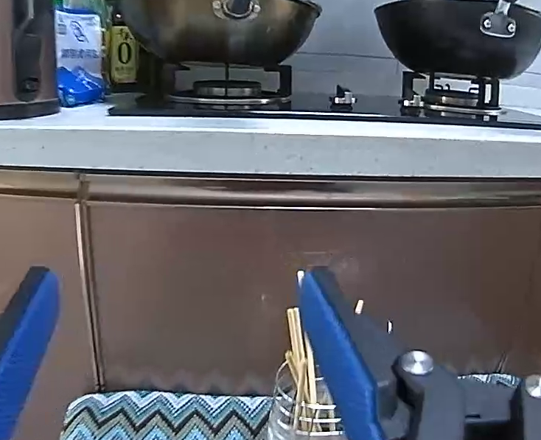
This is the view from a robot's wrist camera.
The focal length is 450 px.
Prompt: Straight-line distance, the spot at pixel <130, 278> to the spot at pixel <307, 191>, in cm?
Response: 21.9 cm

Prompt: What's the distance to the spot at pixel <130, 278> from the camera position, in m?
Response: 0.493 m

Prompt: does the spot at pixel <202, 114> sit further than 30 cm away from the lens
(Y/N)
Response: Y

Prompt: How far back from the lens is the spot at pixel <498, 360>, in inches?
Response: 23.1 in

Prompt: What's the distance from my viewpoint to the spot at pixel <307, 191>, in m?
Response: 0.469 m

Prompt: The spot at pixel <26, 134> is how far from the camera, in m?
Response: 0.420 m

